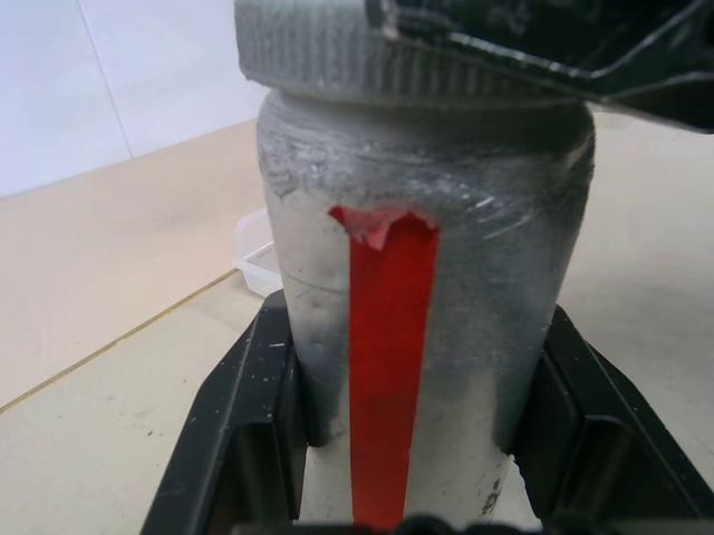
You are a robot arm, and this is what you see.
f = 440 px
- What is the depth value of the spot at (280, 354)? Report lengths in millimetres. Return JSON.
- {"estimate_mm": 67}
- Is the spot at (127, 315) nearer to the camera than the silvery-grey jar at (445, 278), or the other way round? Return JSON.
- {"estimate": "silvery-grey jar at (445, 278)"}
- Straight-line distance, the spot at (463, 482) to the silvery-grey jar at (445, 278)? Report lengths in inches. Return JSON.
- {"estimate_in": 1.6}
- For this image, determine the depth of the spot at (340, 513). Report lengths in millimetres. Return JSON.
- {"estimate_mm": 84}
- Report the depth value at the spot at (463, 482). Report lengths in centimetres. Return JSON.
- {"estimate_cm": 7.4}
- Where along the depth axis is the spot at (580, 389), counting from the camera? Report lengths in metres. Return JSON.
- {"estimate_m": 0.062}
